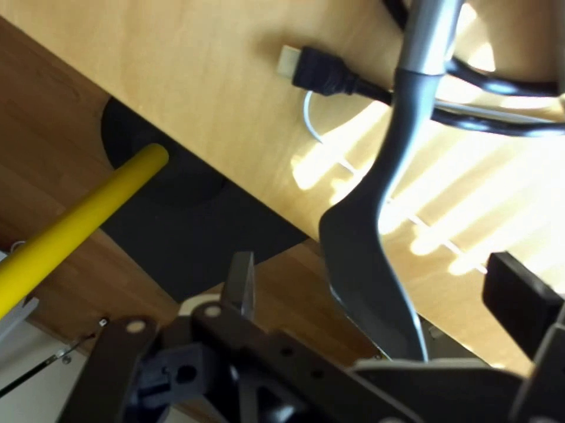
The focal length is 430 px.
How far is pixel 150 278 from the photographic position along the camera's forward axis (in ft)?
4.75

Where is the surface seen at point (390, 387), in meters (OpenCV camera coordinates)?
(0.022, 0.036, 0.089)

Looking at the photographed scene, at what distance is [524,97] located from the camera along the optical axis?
20.6 centimetres

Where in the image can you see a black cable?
(499, 126)

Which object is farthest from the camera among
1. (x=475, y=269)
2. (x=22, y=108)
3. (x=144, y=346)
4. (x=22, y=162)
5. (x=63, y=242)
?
(x=22, y=162)

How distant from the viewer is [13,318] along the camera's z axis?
1.42 metres

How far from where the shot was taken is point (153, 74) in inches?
9.64

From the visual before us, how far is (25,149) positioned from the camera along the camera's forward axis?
1.26m

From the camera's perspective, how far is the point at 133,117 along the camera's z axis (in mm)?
1117

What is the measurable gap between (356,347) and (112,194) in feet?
3.10

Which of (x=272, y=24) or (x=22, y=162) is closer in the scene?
(x=272, y=24)

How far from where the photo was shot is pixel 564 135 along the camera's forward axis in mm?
214

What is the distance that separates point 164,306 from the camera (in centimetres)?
151.1

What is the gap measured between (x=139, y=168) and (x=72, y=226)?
0.894 ft

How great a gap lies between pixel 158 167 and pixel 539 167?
3.214 feet

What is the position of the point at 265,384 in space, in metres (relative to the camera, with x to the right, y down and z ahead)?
(-0.003, 0.035, 0.087)

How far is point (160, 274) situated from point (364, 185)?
130.8 centimetres

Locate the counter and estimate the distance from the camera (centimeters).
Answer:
(175, 59), 23.7 centimeters

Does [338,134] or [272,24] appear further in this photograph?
[338,134]

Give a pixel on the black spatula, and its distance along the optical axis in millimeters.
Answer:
(355, 229), 223 millimeters
